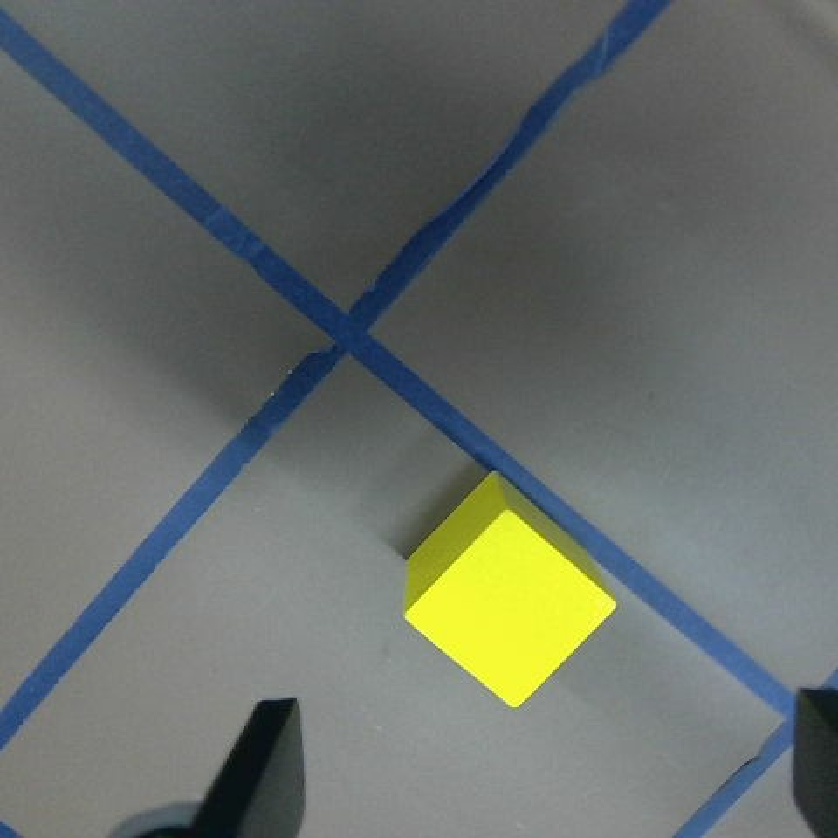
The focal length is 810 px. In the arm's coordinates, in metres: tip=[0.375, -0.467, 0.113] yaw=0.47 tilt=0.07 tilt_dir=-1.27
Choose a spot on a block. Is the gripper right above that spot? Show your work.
Block: pixel (510, 590)
Spot straight below the gripper: (525, 555)
Gap right in the picture ~ -0.005 m
Gap up in the picture ~ -0.011 m
Picture right, in the arm's axes = (cos(yaw), sin(yaw)) = (cos(0.47), sin(0.47)) = (0.892, 0.453)
Picture up, in the arm's axes = (-sin(yaw), cos(yaw)) = (-0.453, 0.892)
Move = gap right * picture right + gap up * picture up = -0.005 * (0.892, 0.453) + (-0.011) * (-0.453, 0.892) = (0.001, -0.012) m
Target = tip + move = (0.375, -0.467) + (0.001, -0.012) = (0.376, -0.479) m
Length of the move = sqrt(0.001**2 + (-0.012)**2) = 0.012 m
Lined up (within 0.02 m)? 0.012 < 0.02, so yes
